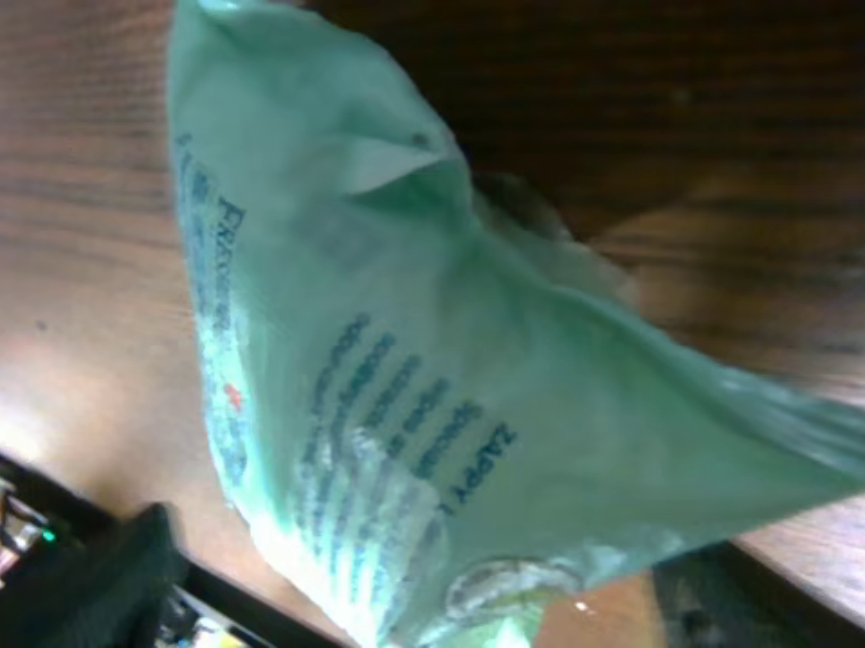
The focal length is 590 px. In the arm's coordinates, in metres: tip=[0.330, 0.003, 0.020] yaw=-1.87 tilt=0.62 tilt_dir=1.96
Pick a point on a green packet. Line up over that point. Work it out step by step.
Green packet: pixel (483, 447)
Spot straight below the gripper: (476, 407)
Gap right in the image ≈ 0.012 m
Gap up in the image ≈ 0.048 m (as if seen from straight overhead; perspective puts the point's pixel below the landing spot)
Image right, in the arm's axes = (cos(yaw), sin(yaw)) = (cos(-1.87), sin(-1.87)) = (-0.295, -0.956)
Image up, in the arm's axes = (-sin(yaw), cos(yaw)) = (0.956, -0.295)
Move = gap right × image right + gap up × image up = 0.012 × (-0.295, -0.956) + 0.048 × (0.956, -0.295) = (0.042, -0.026) m
Goal = tip + move = (0.330, 0.003) + (0.042, -0.026) = (0.372, -0.023) m
Distance to move = √(0.042² + (-0.026)²) = 0.049 m
Lined up already (within 0.02 m)? 0.049 ≥ 0.02, so no
